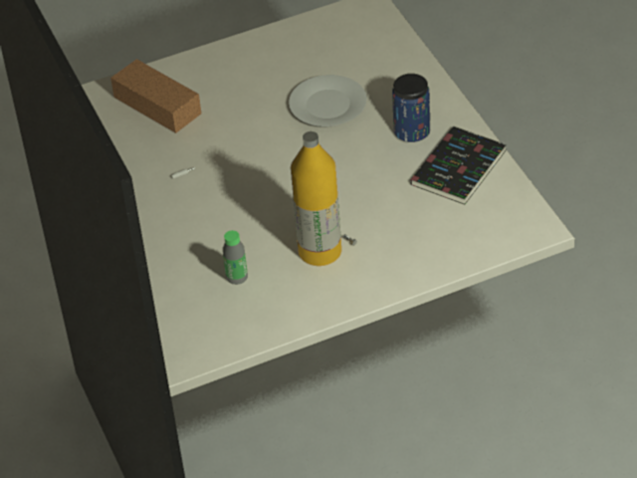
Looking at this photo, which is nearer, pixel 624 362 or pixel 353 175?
pixel 353 175

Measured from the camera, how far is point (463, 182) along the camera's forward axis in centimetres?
395.2

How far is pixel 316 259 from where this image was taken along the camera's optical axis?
3818mm

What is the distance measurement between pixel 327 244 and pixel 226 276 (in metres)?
0.212

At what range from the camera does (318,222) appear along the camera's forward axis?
3744 mm

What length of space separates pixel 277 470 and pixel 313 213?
3.590 ft

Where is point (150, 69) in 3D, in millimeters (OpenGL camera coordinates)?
(-368, 372, -4199)

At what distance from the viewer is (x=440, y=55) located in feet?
18.629

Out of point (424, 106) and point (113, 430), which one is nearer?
point (424, 106)

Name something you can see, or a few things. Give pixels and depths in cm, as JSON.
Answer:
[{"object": "bottle", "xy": [234, 258], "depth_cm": 375.6}]

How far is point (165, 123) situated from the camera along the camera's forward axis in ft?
13.581

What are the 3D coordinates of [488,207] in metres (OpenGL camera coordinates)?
(0.347, 0.064, -3.919)

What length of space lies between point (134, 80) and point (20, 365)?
3.491 ft

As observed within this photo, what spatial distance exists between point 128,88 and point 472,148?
0.760 meters

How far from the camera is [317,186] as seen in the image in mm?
3675

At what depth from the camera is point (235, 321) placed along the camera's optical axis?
147.28 inches

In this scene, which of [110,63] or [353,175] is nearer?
[353,175]

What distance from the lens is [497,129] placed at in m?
5.435
